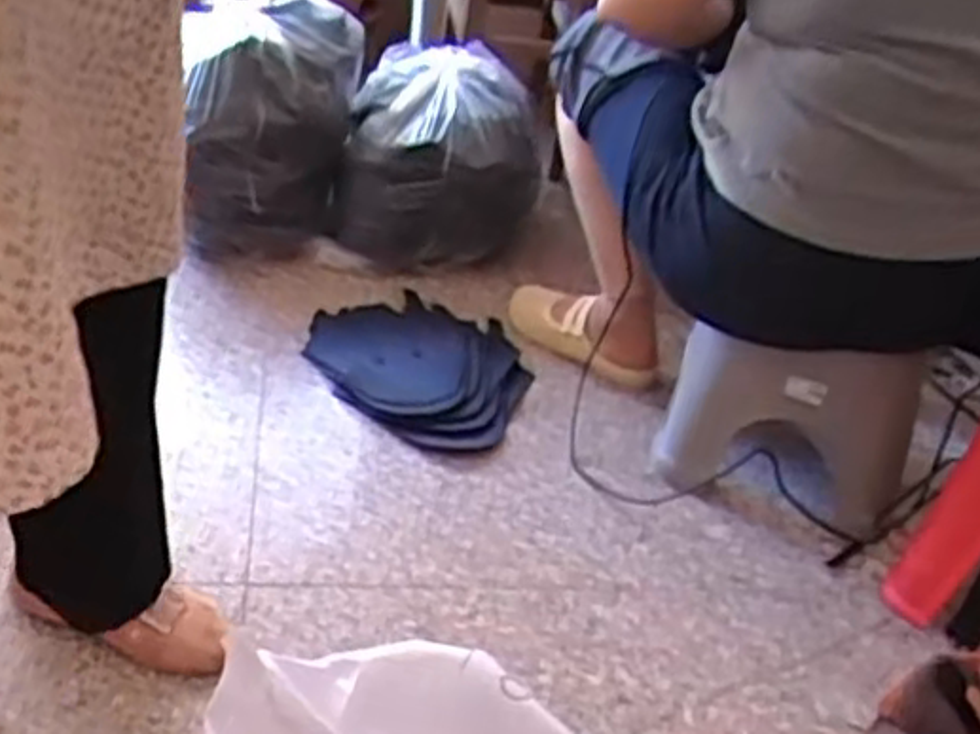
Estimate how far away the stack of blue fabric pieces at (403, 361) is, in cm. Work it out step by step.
Edges: (308, 327), (521, 401)
Physical span ≈ 29.0 cm
Span in the image = sqrt((521 - 308)^2 + (401 - 327)^2) = 225 px
Focal length ≈ 1160 px
Distance = focal length * physical span / span in the image = 1160 * 29.0 / 225 = 149.5 cm
